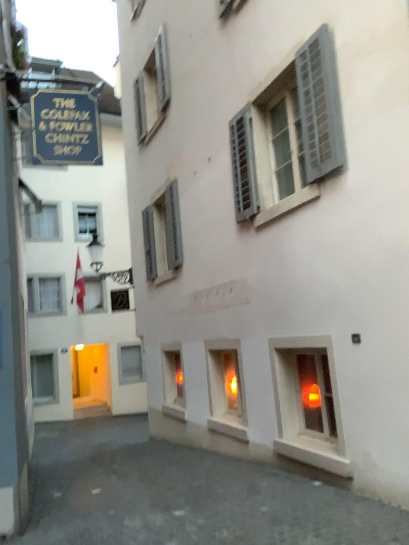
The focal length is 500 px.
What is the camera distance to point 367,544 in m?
3.37

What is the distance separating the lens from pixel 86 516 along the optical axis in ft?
14.8

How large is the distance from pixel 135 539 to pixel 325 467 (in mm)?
2029

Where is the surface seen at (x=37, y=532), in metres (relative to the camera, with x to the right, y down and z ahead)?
(-1.41, 2.19, 4.16)

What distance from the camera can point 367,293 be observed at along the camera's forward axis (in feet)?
14.1

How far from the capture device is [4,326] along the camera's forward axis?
170 inches

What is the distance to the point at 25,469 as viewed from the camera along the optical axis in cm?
440

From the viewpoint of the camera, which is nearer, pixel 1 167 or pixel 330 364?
pixel 1 167

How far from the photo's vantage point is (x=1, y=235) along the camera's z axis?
174 inches

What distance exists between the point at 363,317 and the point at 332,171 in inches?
54.1

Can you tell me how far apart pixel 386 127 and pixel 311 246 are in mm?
1382

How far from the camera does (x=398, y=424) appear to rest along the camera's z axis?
398 cm

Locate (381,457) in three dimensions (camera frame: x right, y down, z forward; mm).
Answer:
(1494, 1562, 4194)

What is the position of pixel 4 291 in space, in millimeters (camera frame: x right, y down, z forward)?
(-1755, 166, 4329)

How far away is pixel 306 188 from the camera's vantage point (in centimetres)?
498

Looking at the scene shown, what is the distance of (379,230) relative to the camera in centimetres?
412

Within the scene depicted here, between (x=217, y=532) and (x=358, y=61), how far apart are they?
4.12 meters

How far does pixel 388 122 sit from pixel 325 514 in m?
3.21

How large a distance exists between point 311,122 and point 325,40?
2.43ft
